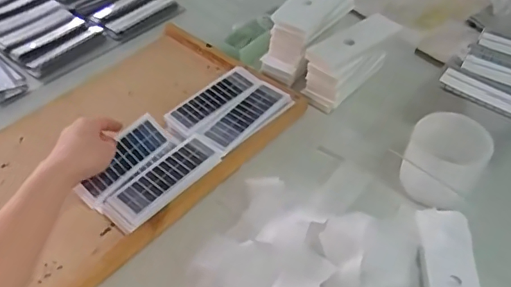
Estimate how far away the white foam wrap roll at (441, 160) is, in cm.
58.6
